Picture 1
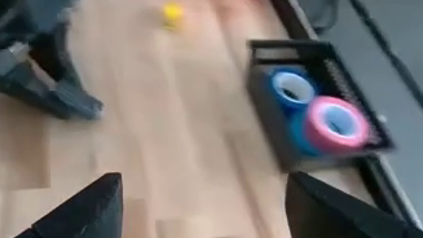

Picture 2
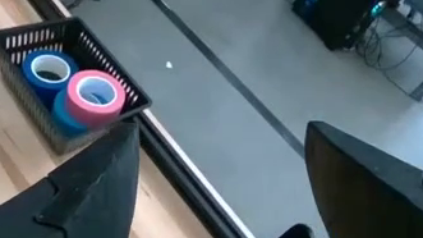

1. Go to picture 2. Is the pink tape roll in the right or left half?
left
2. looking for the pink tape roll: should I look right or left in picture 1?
right
